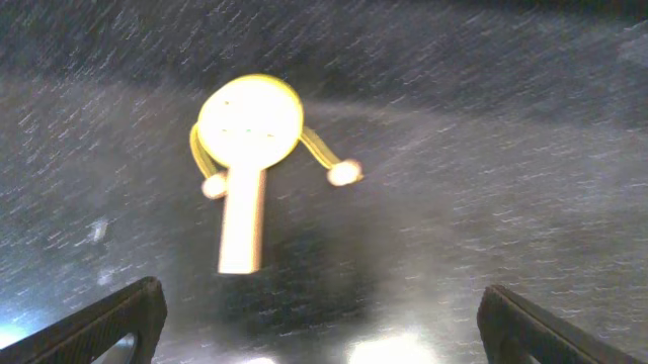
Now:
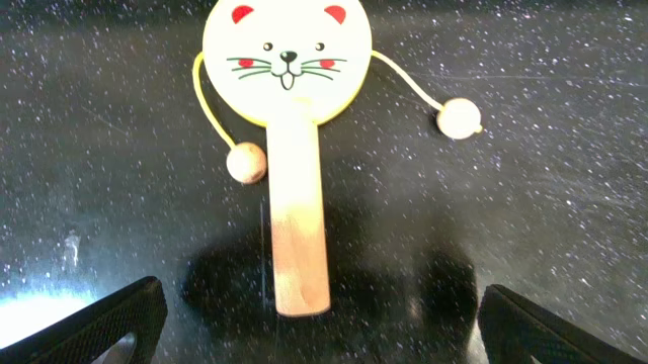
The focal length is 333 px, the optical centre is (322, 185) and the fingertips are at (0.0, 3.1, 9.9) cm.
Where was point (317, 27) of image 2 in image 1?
[269, 116]
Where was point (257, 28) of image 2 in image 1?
[234, 113]
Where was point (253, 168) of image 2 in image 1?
[218, 191]
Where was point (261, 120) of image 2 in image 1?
[226, 164]
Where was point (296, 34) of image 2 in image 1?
[256, 119]
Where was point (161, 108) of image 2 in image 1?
[167, 150]
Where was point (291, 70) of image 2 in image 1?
[250, 137]
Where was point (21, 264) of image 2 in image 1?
[60, 236]
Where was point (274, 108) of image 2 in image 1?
[237, 157]
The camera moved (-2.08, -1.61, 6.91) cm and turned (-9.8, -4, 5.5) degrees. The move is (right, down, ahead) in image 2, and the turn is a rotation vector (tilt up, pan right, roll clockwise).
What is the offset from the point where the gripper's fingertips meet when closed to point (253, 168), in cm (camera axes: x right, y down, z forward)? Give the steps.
Match in image 1: (218, 191)
Lens distortion: small
With the camera's turn undone = (218, 191) rotated by (9.8, 4, -5.5) degrees = (241, 143)
Disparity in y = 143 - 168 = -25 px
Pixels from centre = 143 - 185 = -42 px
Depth = (focal length * move down - pixels from centre * move ahead) / disparity = (333 * (-1.61) - (-42) * 6.91) / (-25) = (-536.13 - (-290.22)) / (-25) = -245.91 / (-25) = 9.8 cm
Right of the camera = (x - centre x) * depth / focal length = (253 - 322) * 9.8 / 333 = -2.0 cm
Down from the camera = (y - centre y) * depth / focal length = (168 - 185) * 9.8 / 333 = -0.5 cm
Offset = (right, down, depth) - fingertips = (-2.0, -0.5, 9.8) - (0.0, 3.1, 9.9) = (-2.0, -3.6, -0.1) cm
Between the fingers? no
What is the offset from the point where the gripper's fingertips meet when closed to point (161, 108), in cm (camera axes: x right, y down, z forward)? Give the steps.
Match in image 1: (167, 150)
Lens distortion: small
With the camera's turn undone = (167, 150) rotated by (9.8, 4, -5.5) degrees = (185, 107)
Disparity in x = 185 - 161 = 24 px
Pixels from centre = 185 - 322 = -137 px
Depth = (focal length * move right - pixels from centre * move ahead) / disparity = (333 * (-2.08) - (-137) * 6.91) / 24 = (-692.64 - (-946.67)) / 24 = 254.03 / 24 = 10.6 cm
Right of the camera = (x - centre x) * depth / focal length = (161 - 322) * 10.6 / 333 = -5.1 cm
Down from the camera = (y - centre y) * depth / focal length = (108 - 185) * 10.6 / 333 = -2.5 cm
Offset = (right, down, depth) - fingertips = (-5.1, -2.5, 10.6) - (0.0, 3.1, 9.9) = (-5.1, -5.6, 0.7) cm
Between the fingers? no
